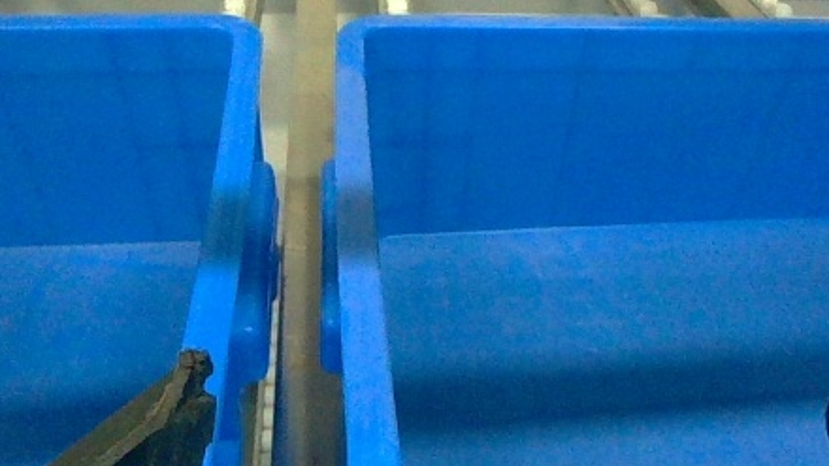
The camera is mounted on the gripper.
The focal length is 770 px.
the blue box at [620, 242] approach depth from the jaw tips:
37.9 cm
the blue box at [620, 242] horizontal offset from tool tip:
right 10.0 cm
